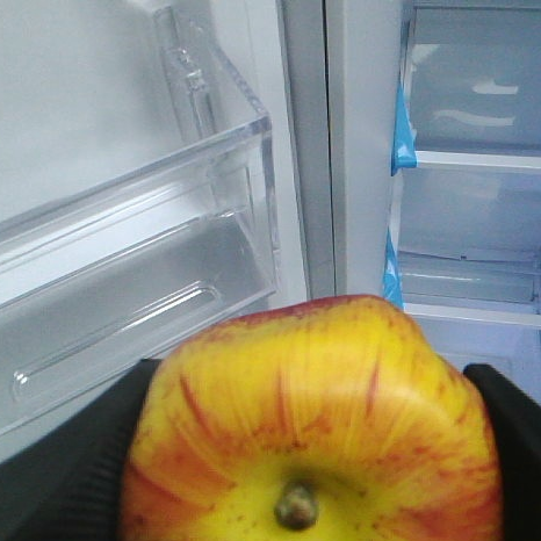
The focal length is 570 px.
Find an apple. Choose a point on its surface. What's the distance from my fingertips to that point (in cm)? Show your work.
Where the fingertips would meet: at (319, 401), depth ≈ 12.0 cm
Apple: at (308, 430), depth ≈ 8.1 cm
Ahead = object depth − fingertip depth = 8.1 − 12.0 = -3.9 cm
Right of the fingertips ≈ -0.2 cm
Down from the fingertips ≈ -0.6 cm
Total distance = √(ahead² + right² + down²) = √((-3.9)² + (-0.2)² + (-0.6)²) = 4.0 cm
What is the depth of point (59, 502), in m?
0.07
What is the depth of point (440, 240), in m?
1.16
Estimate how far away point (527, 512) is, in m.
0.08
